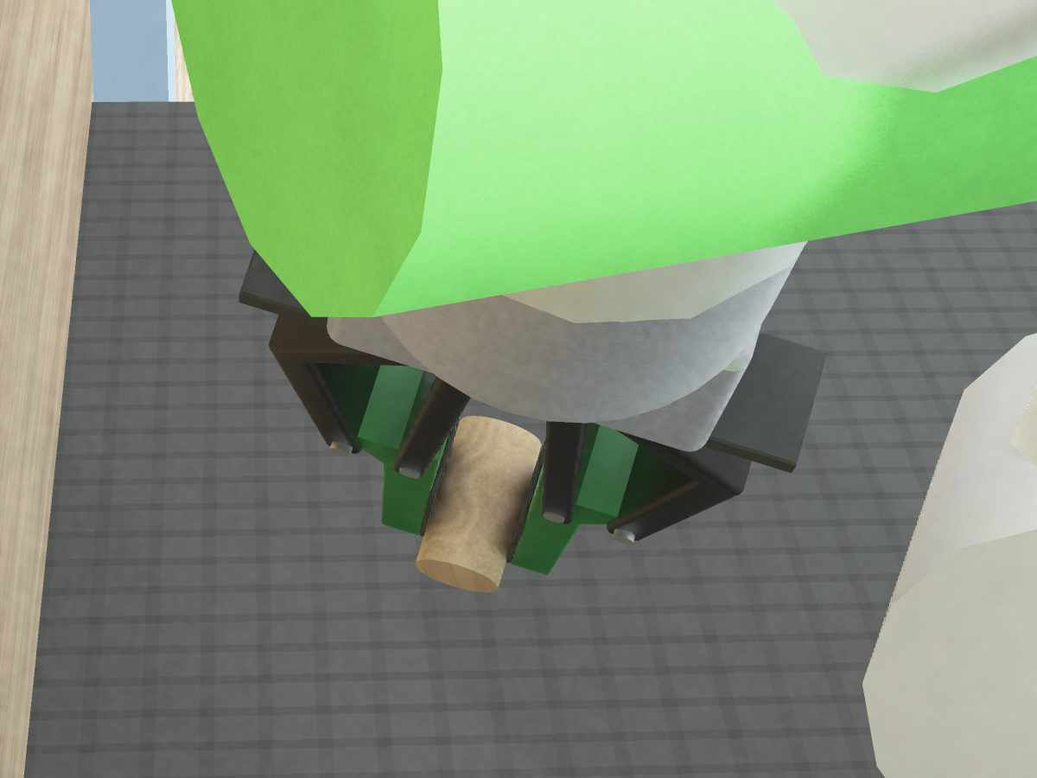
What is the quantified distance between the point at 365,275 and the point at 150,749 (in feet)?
1.678

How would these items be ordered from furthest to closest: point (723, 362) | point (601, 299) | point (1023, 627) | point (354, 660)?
point (354, 660) → point (1023, 627) → point (723, 362) → point (601, 299)

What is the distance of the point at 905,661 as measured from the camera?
669 millimetres

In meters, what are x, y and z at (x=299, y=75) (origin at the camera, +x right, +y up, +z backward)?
(-0.027, 0.039, -0.381)

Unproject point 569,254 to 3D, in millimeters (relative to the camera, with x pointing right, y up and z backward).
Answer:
(6, 16, -373)

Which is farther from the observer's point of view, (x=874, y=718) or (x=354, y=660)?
(x=354, y=660)

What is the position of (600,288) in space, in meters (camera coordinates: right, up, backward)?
(0.012, 0.014, -0.439)

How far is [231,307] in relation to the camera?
1.107 m

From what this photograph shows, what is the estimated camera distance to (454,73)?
1.111ft

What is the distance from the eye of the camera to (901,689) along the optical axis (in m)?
0.673

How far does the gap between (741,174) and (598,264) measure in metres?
0.023

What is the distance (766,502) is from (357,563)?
13.7cm

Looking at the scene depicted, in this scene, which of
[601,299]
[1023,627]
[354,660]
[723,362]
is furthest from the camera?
[354,660]

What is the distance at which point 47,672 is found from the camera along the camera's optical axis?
896 mm

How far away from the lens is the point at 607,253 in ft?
1.236

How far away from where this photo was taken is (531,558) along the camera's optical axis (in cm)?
68.6

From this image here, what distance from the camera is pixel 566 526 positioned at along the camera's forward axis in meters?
0.654

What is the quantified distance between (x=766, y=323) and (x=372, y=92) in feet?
2.482

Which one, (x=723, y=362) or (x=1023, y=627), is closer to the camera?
(x=723, y=362)

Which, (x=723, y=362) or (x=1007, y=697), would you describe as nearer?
(x=723, y=362)

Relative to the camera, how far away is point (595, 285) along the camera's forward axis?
1.435ft

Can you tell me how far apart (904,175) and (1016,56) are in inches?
1.13

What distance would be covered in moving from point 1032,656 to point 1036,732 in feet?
0.063
